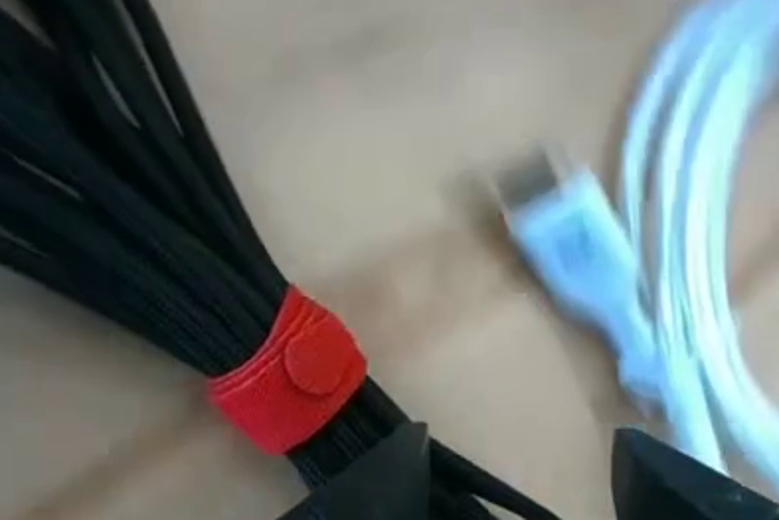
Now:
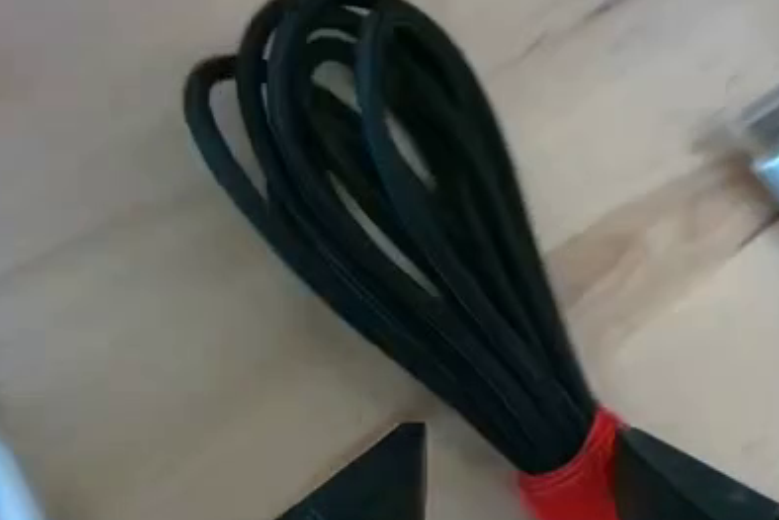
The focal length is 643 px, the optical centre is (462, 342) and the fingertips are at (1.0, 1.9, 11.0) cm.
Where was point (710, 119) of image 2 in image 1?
[466, 174]
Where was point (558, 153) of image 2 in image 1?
[312, 184]
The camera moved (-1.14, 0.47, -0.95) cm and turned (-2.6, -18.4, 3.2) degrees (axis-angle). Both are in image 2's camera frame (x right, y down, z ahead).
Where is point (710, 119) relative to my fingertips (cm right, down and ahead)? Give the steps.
Match in image 1: (466, 174)
Lens distortion: small
Corrected for the turn = (466, 174) rotated by (2.6, 18.4, -3.2) degrees = (671, 126)
Disparity in x = 671 − 710 = -39 px
Pixels from centre = 671 − 462 = 209 px
Depth = (focal length × move right − pixels from centre × move ahead) ÷ disparity = (643 × (-1.14) − 209 × (-0.95)) ÷ (-39) = (-733.02 − (-198.55)) ÷ (-39) = -534.47 ÷ (-39) = 13.7 cm
Right of the camera = (x − centre x) × depth ÷ focal length = (710 − 462) × 13.7 ÷ 643 = 5.3 cm
Down from the camera = (y − centre y) × depth ÷ focal length = (119 − 342) × 13.7 ÷ 643 = -4.8 cm
From the fingertips = (right, down, depth) − fingertips = (5.3, -4.8, 13.7) − (1.0, 1.9, 11.0) = (4.3, -6.7, 2.7) cm
Between the fingers? no
